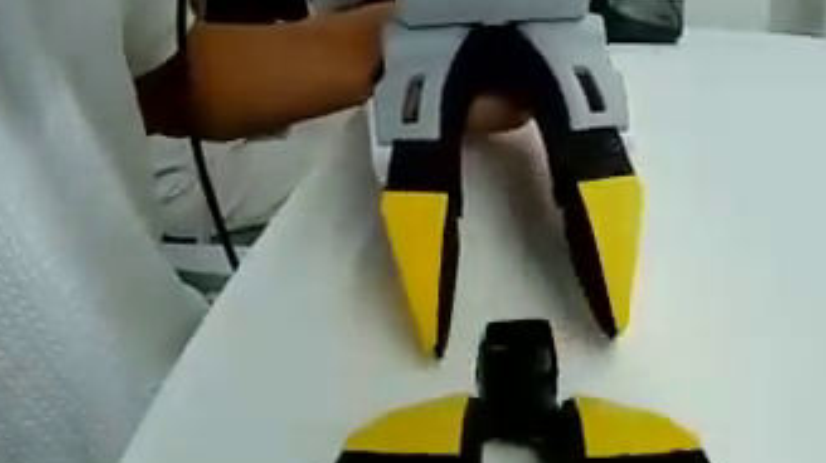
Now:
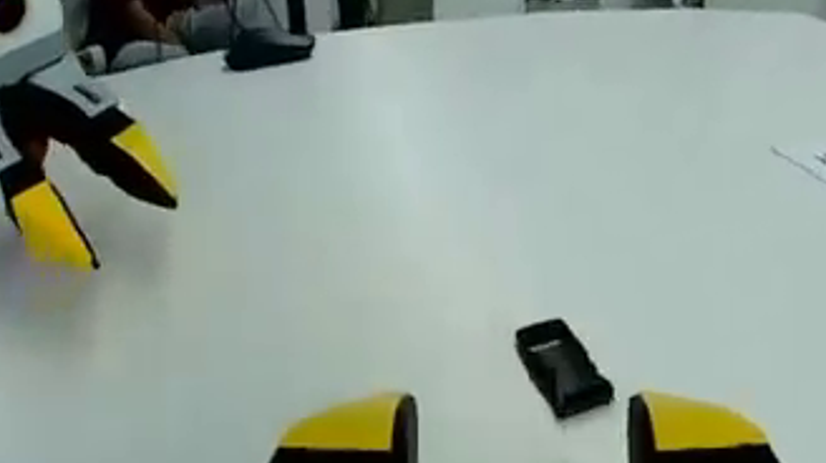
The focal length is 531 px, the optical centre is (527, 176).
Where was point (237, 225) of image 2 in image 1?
[753, 157]
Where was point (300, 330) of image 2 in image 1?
out of view
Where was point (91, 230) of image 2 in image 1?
hidden
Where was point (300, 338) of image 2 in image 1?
out of view
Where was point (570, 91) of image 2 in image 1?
out of view
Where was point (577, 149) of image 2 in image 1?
out of view
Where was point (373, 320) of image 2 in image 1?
out of view
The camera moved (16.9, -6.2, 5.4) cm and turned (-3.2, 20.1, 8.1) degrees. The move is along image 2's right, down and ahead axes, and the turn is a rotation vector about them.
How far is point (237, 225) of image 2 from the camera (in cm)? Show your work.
In image 1: (753, 157)
Lens distortion: too large to triangulate
Depth by eye ~ 24.4 cm
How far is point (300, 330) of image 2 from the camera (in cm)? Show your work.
In image 1: out of view, so can't triangulate
Depth by eye ~ 18.5 cm
